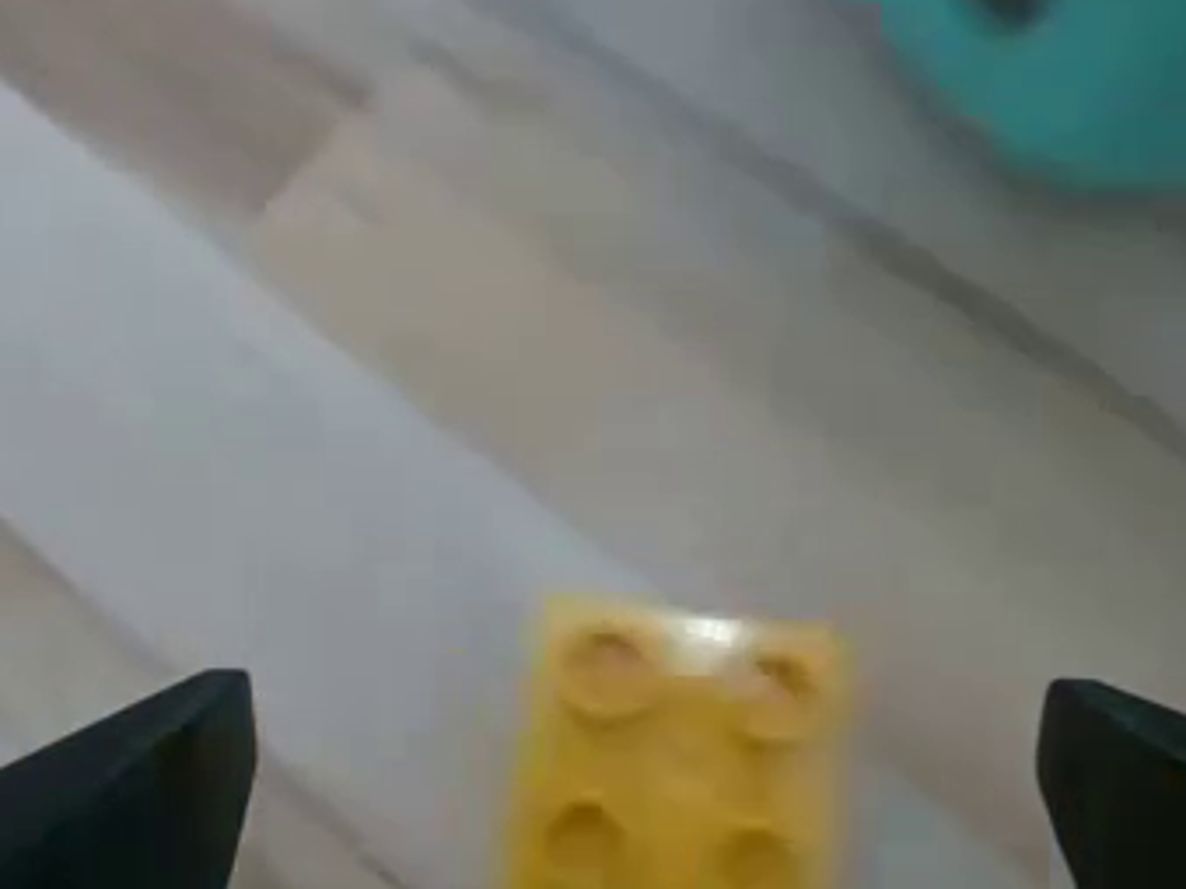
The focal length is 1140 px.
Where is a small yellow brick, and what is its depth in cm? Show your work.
Pixel: (673, 817)
Endpoints: (520, 759), (837, 794)
Size in the image = √((837 - 520)² + (794 - 759)²) = 319 px
True size ≈ 3.1 cm
Depth = focal length × true size / size in the image = 1140 × 3.1 / 319 = 11.1 cm
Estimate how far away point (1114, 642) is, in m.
0.133
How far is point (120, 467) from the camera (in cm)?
14.2
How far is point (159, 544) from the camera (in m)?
0.139
